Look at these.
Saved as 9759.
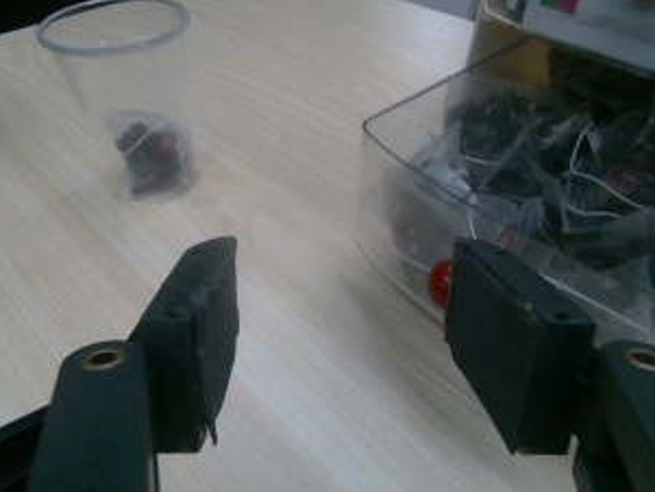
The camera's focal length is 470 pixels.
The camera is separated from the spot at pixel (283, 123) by 0.33 m.
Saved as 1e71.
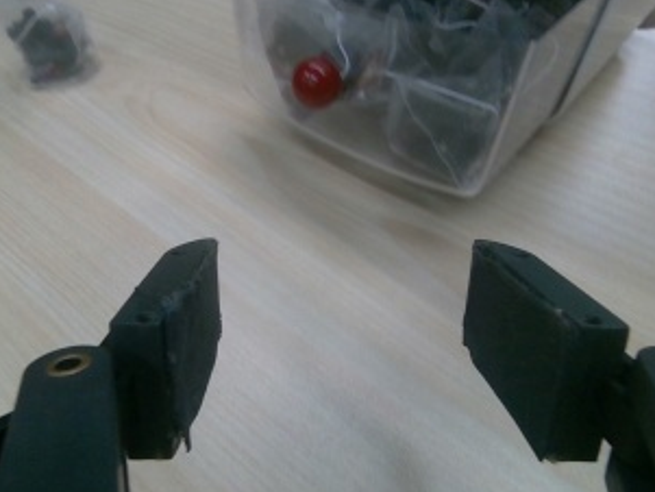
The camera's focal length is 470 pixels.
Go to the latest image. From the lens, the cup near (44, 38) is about 0.24 m away.
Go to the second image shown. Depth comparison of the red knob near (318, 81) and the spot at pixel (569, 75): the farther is the spot at pixel (569, 75).
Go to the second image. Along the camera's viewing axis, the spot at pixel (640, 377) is 0.07 m out.
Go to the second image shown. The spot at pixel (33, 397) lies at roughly 0.06 m from the camera.
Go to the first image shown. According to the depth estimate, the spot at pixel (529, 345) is 0.07 m from the camera.
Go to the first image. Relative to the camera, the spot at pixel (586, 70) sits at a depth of 0.21 m.
